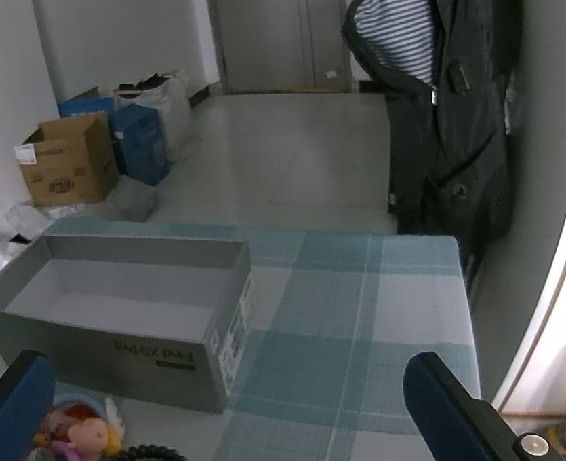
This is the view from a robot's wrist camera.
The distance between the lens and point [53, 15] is 47.5 in.
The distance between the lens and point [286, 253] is 14.8 in.
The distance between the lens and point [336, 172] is 58.8 in.
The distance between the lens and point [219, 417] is 9.1 in.
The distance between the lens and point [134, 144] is 53.1 in.
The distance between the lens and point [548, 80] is 14.2 in.
